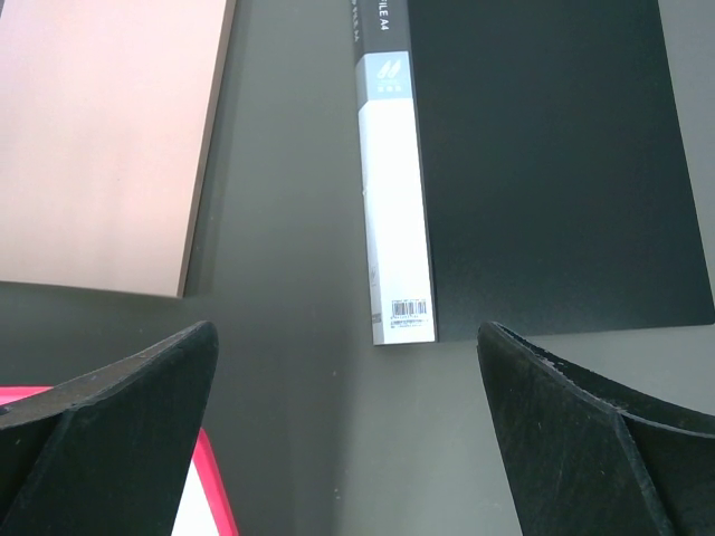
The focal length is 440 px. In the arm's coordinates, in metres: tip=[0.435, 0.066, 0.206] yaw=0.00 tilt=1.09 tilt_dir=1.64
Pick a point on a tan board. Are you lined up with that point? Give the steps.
Tan board: pixel (110, 83)
Spot straight below the gripper: (379, 350)
Offset right in the picture ≈ -0.230 m
Offset up in the picture ≈ 0.226 m
Picture right, in the arm's axes = (cos(yaw), sin(yaw)) = (cos(0.00), sin(0.00)) = (1.000, 0.000)
Picture up, in the arm's axes = (-sin(yaw), cos(yaw)) = (0.000, 1.000)
Move = offset right × picture right + offset up × picture up = -0.230 × (1.000, 0.000) + 0.226 × (0.000, 1.000) = (-0.230, 0.226) m
Target = tip + move = (0.435, 0.066) + (-0.230, 0.226) = (0.205, 0.292) m
Distance to move = √((-0.230)² + 0.226²) = 0.322 m
Lined up (within 0.02 m)? 0.322 ≥ 0.02, so no
